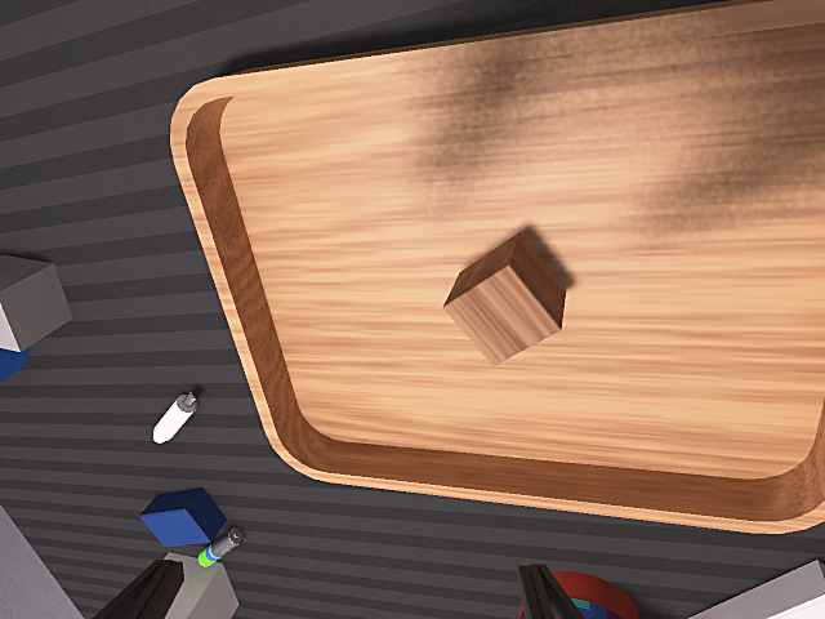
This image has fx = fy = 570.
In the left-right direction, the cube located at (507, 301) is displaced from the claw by 4.2 centimeters right.
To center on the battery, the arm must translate left.
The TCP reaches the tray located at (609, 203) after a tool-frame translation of 7.7 centimeters right, 5.6 centimeters up and 10.6 centimeters forward.
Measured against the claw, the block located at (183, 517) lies left.
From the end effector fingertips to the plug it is 22.7 centimeters.
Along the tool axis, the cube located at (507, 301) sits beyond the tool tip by 9.4 centimeters.
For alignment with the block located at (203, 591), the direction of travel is left.
